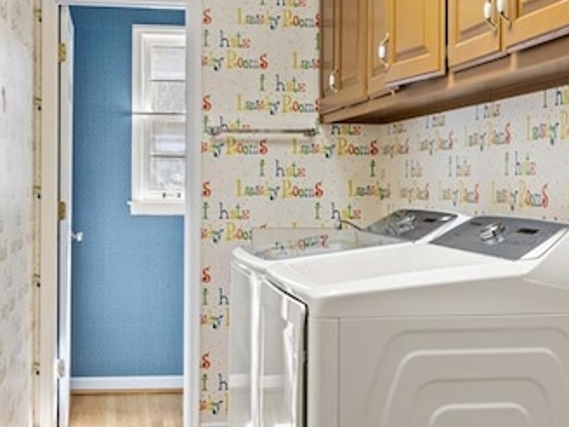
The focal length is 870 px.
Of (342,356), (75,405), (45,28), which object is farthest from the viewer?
(75,405)

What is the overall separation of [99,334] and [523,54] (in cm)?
351

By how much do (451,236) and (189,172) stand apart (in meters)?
1.78

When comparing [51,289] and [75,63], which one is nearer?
[51,289]

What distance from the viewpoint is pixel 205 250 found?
12.9 ft

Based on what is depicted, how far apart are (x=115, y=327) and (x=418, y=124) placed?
230cm

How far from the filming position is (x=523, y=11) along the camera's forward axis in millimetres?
1824

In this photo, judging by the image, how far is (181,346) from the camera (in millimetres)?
4911

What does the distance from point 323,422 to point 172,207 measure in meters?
3.20

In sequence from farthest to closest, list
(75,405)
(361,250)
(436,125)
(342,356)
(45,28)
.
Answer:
(75,405), (45,28), (436,125), (361,250), (342,356)

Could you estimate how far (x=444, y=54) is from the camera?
2.27m

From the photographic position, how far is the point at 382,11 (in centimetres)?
297

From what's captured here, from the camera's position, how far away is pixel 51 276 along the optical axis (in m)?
3.85

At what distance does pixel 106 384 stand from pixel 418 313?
11.3 ft

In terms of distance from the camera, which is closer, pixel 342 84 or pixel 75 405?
pixel 342 84

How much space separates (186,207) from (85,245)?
1122mm

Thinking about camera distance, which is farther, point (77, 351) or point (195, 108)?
point (77, 351)

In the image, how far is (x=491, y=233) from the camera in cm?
218

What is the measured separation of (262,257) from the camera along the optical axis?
254 centimetres

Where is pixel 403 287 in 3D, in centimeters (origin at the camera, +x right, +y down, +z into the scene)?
(24, 15, 174)

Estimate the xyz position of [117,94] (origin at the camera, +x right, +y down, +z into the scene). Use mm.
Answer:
(-931, -661, 4781)

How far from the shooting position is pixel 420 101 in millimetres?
2736

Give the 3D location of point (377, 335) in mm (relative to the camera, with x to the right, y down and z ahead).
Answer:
(184, 244, 1735)
